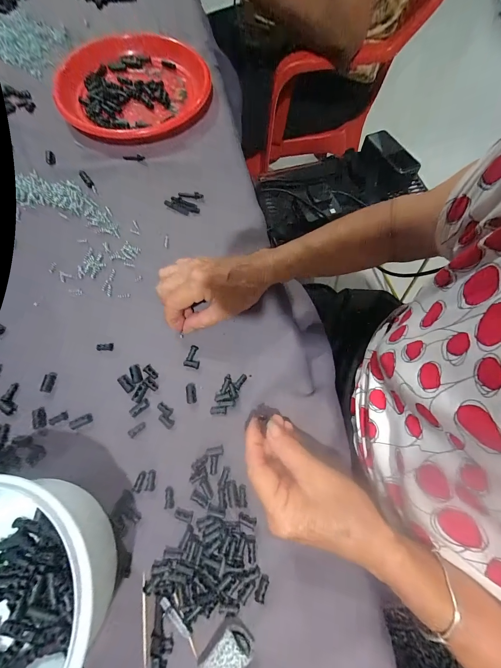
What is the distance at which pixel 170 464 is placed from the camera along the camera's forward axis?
0.869 ft

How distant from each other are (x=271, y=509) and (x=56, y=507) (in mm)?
150

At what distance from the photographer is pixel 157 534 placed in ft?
0.807

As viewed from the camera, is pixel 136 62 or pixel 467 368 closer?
pixel 467 368

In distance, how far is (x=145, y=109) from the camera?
16.38 inches

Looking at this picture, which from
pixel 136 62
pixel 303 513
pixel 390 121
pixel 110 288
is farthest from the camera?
pixel 390 121

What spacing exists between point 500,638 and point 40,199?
2.013 ft

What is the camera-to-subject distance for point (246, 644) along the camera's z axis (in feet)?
0.716

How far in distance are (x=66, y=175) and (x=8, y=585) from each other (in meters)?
0.450

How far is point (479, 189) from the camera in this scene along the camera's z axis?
207 millimetres

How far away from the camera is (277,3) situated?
1.508 ft

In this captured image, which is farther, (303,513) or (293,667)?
(293,667)

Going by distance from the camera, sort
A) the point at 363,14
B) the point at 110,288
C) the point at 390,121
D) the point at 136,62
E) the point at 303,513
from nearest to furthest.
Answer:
the point at 303,513
the point at 110,288
the point at 136,62
the point at 363,14
the point at 390,121

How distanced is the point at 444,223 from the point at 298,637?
36.6cm

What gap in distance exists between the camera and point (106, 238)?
1.123 ft

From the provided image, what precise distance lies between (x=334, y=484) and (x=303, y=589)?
106 mm

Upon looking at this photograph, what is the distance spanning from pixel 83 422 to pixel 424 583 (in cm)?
31.0

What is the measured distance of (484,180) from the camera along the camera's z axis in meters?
0.203

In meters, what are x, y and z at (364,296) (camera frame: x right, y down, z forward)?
(0.199, -0.065, 0.479)

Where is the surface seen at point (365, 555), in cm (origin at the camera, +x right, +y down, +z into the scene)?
(8.1, 15.6, 19.4)

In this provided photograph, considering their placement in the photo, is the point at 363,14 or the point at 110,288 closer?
the point at 110,288

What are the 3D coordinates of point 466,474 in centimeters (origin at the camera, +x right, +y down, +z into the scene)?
(16.1, 10.4, 20.5)

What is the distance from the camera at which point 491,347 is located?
0.185m
